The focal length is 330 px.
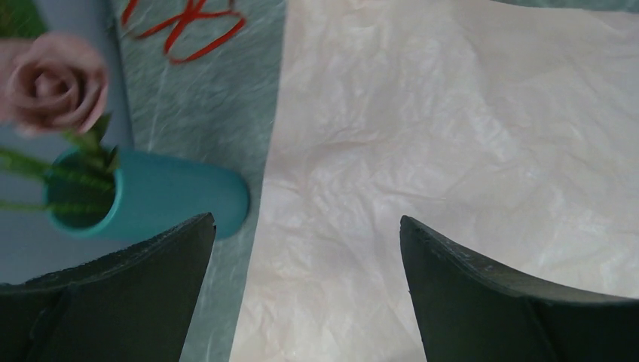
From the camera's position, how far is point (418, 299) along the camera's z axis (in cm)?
12.3

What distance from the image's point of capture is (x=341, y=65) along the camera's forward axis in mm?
433

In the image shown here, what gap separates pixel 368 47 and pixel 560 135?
261mm

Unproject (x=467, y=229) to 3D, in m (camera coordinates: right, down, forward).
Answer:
(0.183, 0.057, 0.397)

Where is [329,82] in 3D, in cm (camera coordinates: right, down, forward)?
(1.5, -13.5, 43.7)

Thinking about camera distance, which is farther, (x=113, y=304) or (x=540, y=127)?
(x=540, y=127)

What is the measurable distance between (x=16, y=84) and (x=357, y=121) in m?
0.343

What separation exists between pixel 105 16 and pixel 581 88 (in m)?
0.702

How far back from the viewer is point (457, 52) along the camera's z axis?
0.420 meters

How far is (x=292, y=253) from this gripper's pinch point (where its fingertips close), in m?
0.285

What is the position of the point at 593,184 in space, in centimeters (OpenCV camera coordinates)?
(32.5, 0.2, 38.0)

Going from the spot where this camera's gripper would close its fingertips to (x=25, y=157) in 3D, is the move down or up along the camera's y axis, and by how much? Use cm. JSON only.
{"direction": "up", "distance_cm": 3.5}

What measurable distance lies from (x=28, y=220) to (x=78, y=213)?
0.135 meters

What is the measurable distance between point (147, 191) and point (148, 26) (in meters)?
0.372

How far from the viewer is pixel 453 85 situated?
41.4cm

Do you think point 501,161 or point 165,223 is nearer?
point 165,223

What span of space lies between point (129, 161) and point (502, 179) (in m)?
0.400

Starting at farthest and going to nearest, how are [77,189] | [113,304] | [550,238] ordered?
[550,238], [77,189], [113,304]

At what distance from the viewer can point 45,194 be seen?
243mm

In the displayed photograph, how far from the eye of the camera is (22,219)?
0.329m

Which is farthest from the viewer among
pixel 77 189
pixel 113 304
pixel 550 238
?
pixel 550 238

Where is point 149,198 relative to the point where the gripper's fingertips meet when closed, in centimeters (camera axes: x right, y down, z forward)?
(-13.0, -0.5, 11.1)

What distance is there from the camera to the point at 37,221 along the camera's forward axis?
0.343 m

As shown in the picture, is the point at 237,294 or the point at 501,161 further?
the point at 237,294

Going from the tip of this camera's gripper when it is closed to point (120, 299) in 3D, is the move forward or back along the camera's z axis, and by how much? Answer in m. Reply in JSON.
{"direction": "back", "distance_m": 0.069}

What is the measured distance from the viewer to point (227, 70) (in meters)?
0.471

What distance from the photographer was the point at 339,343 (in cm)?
40.5
